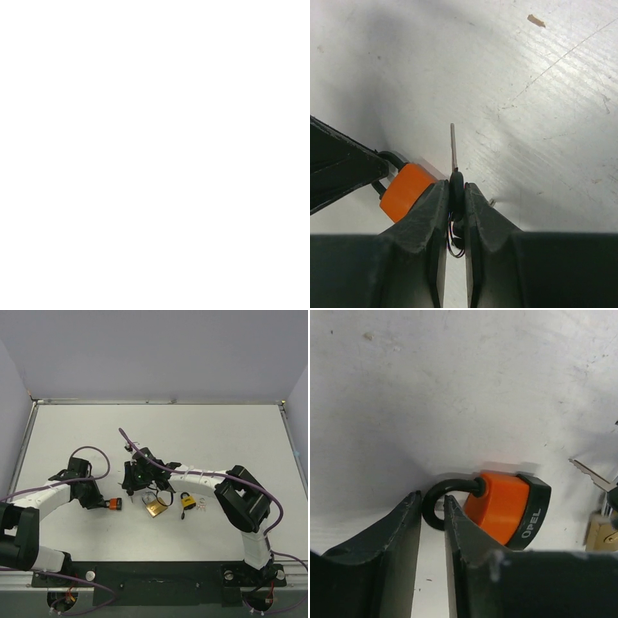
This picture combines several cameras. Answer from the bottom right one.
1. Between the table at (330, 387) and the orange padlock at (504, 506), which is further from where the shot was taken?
It's the orange padlock.
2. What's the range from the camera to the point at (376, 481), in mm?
Maybe 133 millimeters.
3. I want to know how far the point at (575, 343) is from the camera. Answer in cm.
That's 13.6 centimeters.
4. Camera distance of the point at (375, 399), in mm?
Around 110 millimeters.
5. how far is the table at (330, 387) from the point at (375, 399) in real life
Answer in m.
Looks like 0.017 meters.
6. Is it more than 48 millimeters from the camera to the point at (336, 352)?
Yep.
